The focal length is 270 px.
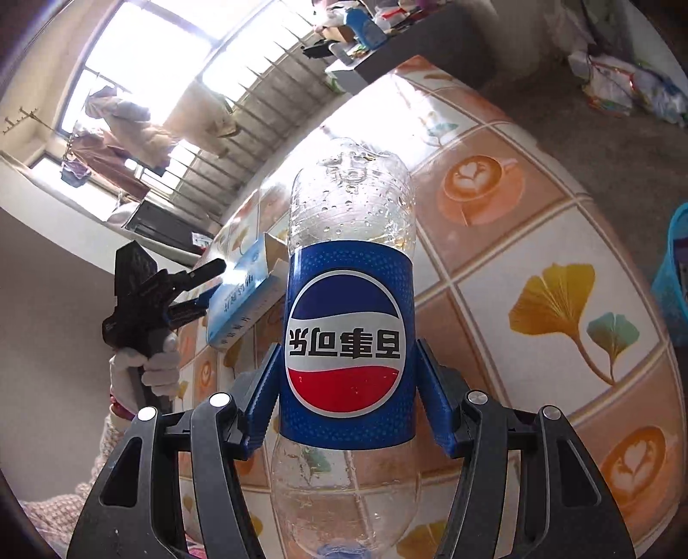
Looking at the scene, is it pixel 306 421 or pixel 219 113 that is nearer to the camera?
pixel 306 421

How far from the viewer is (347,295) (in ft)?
0.303

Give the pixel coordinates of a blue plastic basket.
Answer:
(673, 275)

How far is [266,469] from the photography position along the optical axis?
18.3cm

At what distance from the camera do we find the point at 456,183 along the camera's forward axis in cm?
16.4

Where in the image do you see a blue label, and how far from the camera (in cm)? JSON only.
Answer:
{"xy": [348, 327], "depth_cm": 8.8}

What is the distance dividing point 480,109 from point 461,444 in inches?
9.55

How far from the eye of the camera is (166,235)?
1.516 m

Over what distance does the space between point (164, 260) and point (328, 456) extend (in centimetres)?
164.4

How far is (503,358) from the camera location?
0.110 m

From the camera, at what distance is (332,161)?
0.409 feet

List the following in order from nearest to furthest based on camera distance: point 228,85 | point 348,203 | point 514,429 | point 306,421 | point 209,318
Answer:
point 514,429, point 306,421, point 348,203, point 209,318, point 228,85

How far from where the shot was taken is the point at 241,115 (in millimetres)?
1780

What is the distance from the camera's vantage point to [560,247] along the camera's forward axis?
0.347 feet

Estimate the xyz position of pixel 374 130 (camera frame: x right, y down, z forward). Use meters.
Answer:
(0.026, -0.171, 0.261)

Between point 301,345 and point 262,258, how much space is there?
0.535 ft

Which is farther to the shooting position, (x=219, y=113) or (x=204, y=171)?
(x=204, y=171)

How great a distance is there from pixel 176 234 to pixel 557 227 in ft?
6.664

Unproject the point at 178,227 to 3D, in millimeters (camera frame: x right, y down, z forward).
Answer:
(-1270, -411, 1612)
